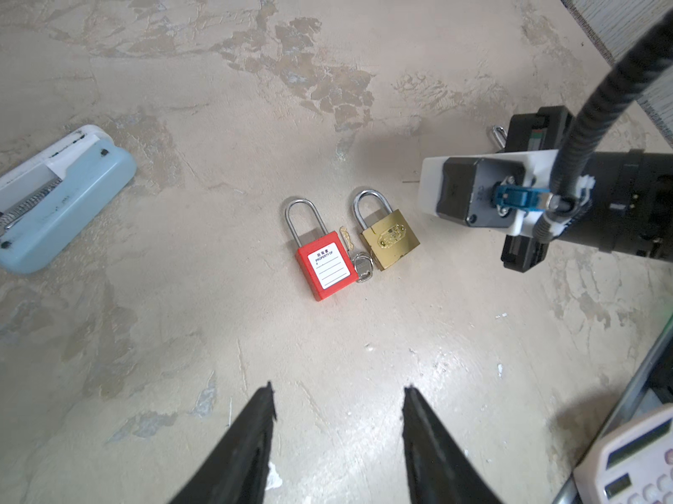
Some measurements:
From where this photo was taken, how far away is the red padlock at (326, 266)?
23.9 centimeters
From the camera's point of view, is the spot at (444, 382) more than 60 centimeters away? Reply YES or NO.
NO
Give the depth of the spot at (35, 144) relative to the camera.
22.4 centimeters
